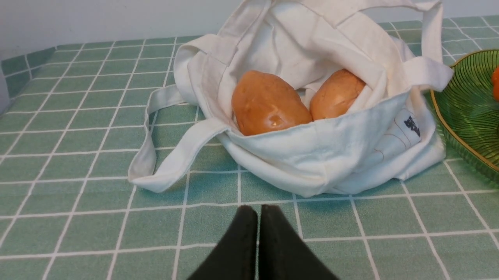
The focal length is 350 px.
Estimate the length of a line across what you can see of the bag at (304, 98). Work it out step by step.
Physical span ≈ 28.3 cm
Edges: (151, 98), (424, 98)
Span in the image = 424 − 151 = 273 px
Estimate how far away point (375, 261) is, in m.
0.253
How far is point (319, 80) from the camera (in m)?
0.383
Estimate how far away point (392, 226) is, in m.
0.274
